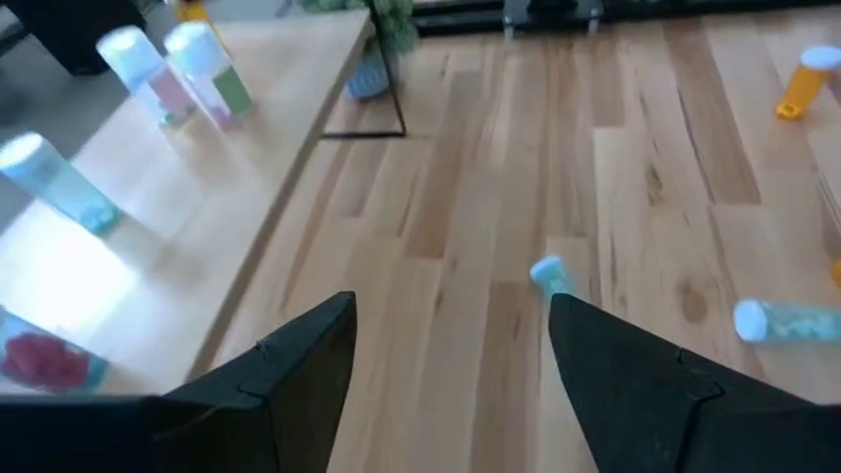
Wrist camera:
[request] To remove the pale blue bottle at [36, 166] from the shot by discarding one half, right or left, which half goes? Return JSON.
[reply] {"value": "left"}
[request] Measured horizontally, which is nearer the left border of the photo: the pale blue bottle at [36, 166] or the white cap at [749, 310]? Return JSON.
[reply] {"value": "the pale blue bottle"}
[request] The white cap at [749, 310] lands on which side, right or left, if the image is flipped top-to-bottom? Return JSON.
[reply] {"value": "right"}
